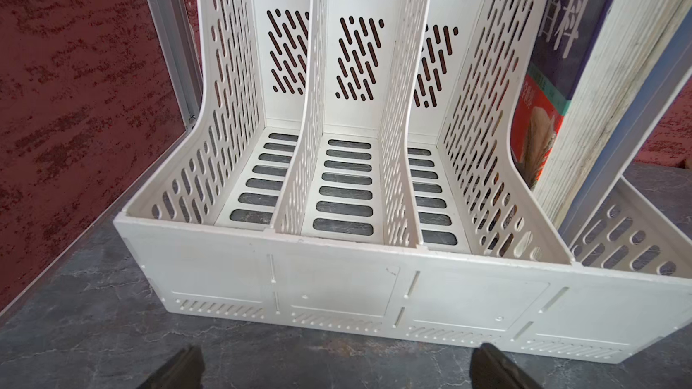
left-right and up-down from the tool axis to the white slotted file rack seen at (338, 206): right 0.1 inches / down 1.8 inches
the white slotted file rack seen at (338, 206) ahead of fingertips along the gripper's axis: 7.5 inches
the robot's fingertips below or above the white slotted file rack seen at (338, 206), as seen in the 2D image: below
